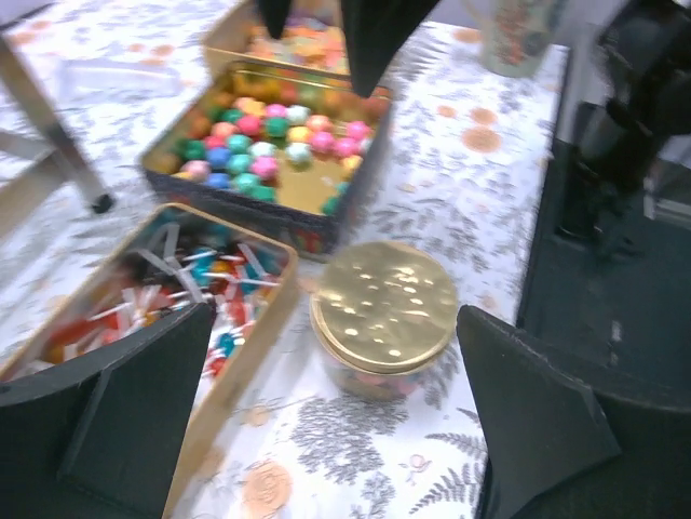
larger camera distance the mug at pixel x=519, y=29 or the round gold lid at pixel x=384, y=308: mug
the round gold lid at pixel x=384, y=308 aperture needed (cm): 8.0
